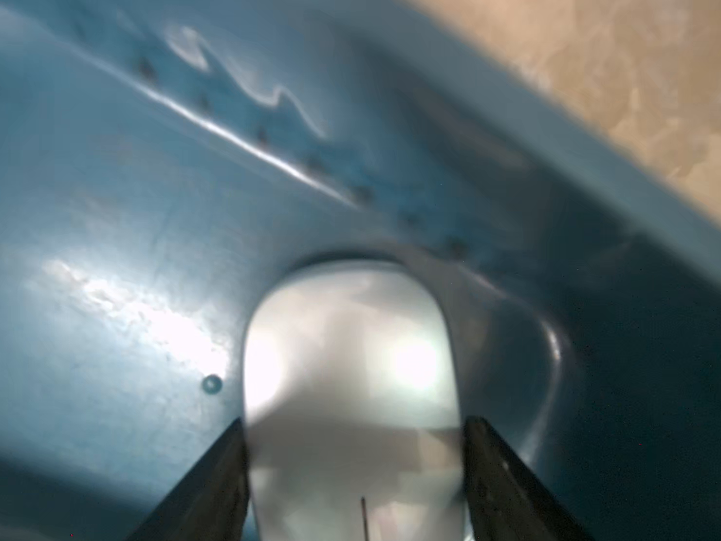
Is the gripper's aim off the storage box at <50, 176> by no more than 2 in? Write 1 for yes and 0 for no. -> 0
What's the along-axis gap between the gripper tips and the storage box at <50, 176>, in inches? Round it. Digits only. -> 1
Q: in the gripper's frame, how should the end effector translate to align with the mouse at <355, 362>, in inches? Round it. Digits only. Count right and up as positive. -> (0, 1)
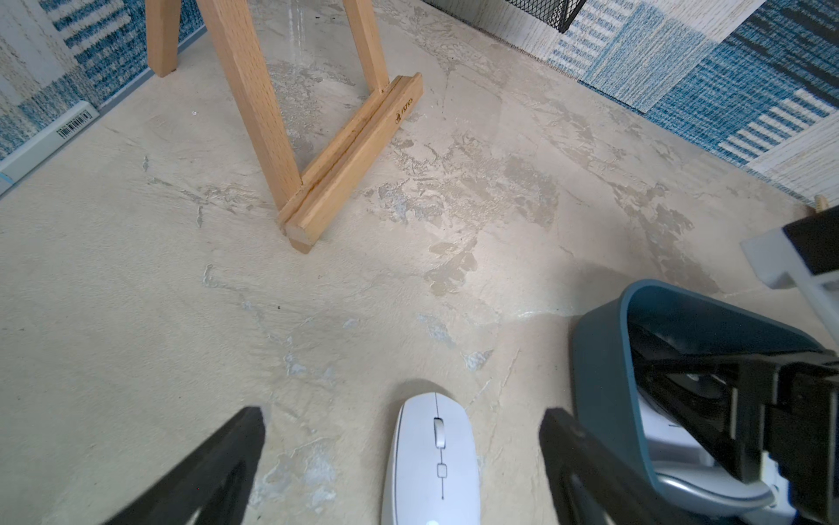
Is the gripper's aim off the loose white mouse at <431, 454> by no more than 1.5 in? Write 1 for yes and 0 for no. -> 0
What's the along-axis gap between the gripper tips and the loose white mouse at <431, 454>, in inches? Round it. Digits only. -> 2
